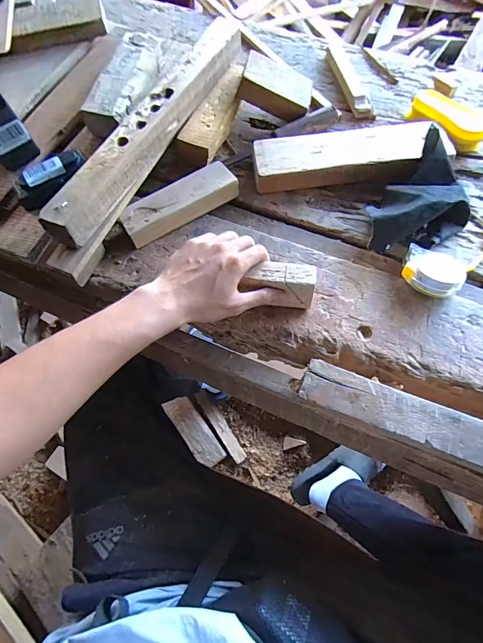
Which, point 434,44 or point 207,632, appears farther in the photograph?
point 434,44

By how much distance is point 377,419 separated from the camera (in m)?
0.387

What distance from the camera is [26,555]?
913 mm

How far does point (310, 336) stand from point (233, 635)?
0.304m

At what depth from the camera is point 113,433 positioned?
1.712 feet

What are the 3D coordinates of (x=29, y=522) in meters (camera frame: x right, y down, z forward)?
(-0.587, 0.556, 0.986)

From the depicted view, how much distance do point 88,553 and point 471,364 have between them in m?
0.531

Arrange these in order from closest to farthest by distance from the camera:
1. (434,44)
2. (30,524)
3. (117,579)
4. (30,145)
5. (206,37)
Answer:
(117,579) < (30,145) < (206,37) < (30,524) < (434,44)

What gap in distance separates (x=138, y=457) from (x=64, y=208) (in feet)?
1.123

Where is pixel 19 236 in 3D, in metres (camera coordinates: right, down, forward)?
(-0.287, -0.110, 0.462)

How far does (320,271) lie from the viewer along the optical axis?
1.564 feet

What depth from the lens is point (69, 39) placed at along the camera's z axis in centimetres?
60.4

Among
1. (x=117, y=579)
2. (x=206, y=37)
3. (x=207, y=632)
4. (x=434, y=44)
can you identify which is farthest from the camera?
(x=434, y=44)

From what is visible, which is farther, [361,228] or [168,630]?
[361,228]

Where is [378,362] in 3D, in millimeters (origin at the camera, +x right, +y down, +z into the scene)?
(163, 49, 424)

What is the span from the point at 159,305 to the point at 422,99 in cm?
53.3

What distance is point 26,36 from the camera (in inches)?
23.25

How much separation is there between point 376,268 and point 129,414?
0.407 meters

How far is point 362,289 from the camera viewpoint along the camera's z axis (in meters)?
0.463

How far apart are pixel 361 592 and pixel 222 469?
609 millimetres

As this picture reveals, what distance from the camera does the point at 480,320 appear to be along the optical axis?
0.437m

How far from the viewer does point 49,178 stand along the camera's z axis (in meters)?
0.471

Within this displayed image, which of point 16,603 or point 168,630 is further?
point 16,603
